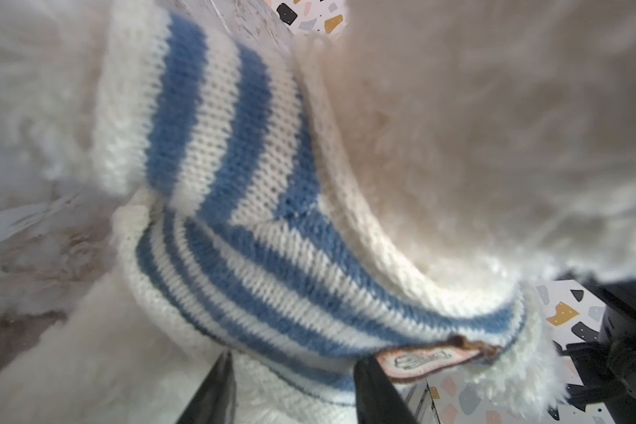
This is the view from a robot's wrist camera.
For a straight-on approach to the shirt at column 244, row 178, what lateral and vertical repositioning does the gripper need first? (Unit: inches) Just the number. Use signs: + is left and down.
(+0.4, -2.5)

